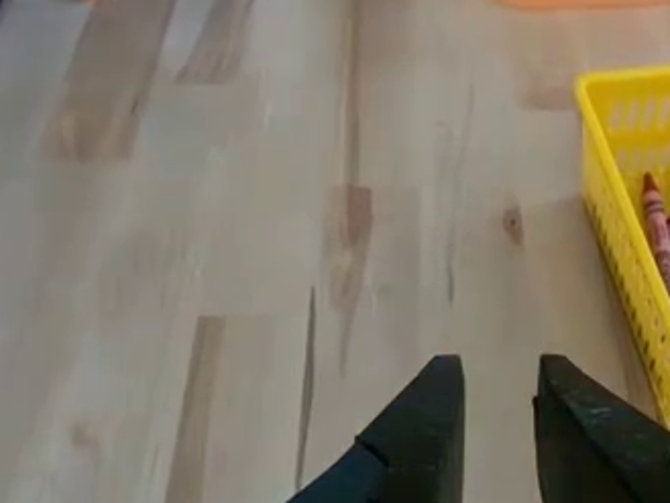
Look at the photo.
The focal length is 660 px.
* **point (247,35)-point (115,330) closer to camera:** point (115,330)
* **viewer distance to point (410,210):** 0.288 meters
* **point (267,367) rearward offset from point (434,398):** 0.170 meters
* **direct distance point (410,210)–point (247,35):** 0.142 meters
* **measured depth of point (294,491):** 0.228 meters
